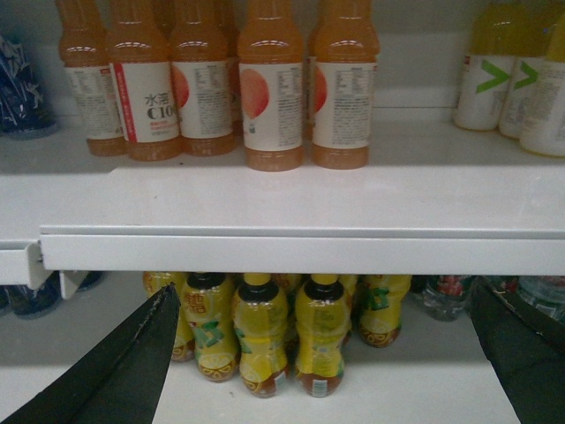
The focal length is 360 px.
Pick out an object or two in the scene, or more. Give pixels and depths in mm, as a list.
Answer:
- yellow bottles (261, 340): 413 mm

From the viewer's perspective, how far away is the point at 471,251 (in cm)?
27.9

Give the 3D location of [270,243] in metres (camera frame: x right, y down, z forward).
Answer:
(-0.015, 0.018, 0.277)

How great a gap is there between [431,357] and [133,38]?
0.564 metres

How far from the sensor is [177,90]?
39.0 centimetres

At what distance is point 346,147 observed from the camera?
0.368m

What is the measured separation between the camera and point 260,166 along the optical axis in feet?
1.228

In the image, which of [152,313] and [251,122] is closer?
[152,313]

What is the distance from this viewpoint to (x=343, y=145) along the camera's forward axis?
0.368 metres

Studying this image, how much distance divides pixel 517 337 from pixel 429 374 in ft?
1.589

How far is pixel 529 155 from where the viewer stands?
42.0cm

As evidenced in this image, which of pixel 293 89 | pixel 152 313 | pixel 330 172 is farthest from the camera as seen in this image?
pixel 330 172

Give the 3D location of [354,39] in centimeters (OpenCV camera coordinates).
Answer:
(6.0, -16.9, 32.7)

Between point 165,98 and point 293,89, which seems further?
point 165,98

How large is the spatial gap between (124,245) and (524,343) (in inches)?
10.66

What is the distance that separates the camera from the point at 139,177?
0.368m

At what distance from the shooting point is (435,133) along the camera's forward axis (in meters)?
0.499

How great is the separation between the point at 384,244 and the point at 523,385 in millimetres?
197
